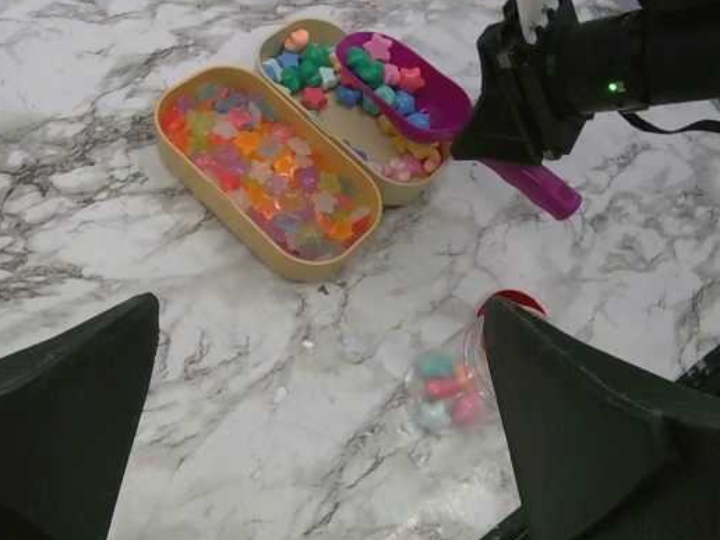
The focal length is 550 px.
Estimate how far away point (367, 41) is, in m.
0.487
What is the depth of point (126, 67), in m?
0.471
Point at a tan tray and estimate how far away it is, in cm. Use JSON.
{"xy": [289, 267], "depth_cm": 40.2}
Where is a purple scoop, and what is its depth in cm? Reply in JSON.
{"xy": [441, 99], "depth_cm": 46.7}
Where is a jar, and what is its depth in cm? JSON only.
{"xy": [450, 394], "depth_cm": 40.0}
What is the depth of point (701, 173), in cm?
62.4
